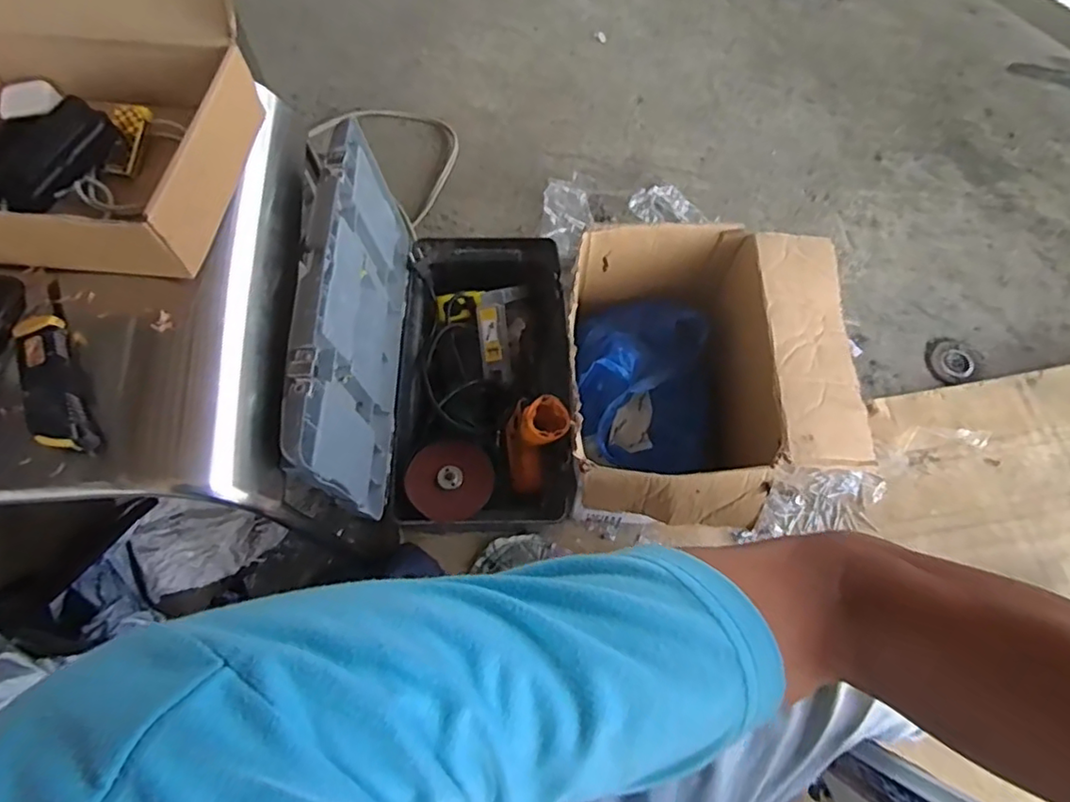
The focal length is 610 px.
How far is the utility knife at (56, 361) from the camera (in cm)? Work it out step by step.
Edges: (48, 286), (92, 453)
Physical span across the view ≈ 13.5 cm
Span in pixels = √((92 − 48)² + (453 − 286)²) = 173 px
Depth = focal length × physical span / span in pixels = 610 × 13.5 / 173 = 47.6 cm
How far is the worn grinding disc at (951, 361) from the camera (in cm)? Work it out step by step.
Edges: (925, 361), (978, 361)
Physical span across the view ≈ 8.4 cm
Span in pixels = 978 − 925 = 53 px
Depth = focal length × physical span / span in pixels = 610 × 8.4 / 53 = 96.7 cm
